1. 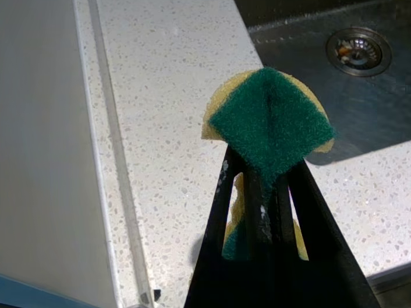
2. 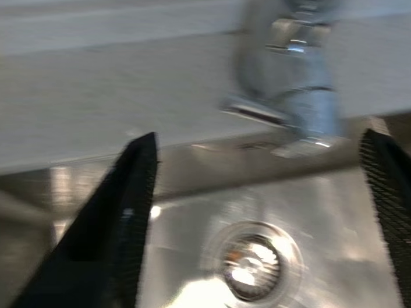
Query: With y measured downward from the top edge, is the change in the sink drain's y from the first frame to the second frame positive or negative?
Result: positive
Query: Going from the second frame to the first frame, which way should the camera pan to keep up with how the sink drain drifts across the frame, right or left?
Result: right
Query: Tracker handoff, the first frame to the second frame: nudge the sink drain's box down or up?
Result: down
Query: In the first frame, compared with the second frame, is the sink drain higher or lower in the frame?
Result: higher
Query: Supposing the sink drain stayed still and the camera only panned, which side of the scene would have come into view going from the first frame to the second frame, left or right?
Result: right
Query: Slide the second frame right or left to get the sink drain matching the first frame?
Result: right
